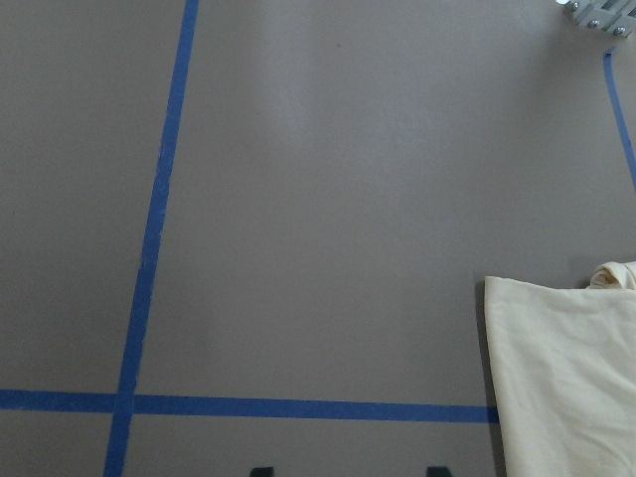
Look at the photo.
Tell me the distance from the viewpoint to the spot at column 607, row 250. 37.2 cm
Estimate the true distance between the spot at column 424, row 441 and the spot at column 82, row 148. 28.5 cm
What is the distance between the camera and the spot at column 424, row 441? 28.2 cm
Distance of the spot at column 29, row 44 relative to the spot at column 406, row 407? 35.1 cm
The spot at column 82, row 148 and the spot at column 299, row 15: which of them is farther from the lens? the spot at column 299, row 15
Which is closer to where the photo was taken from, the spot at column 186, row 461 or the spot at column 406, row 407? the spot at column 186, row 461
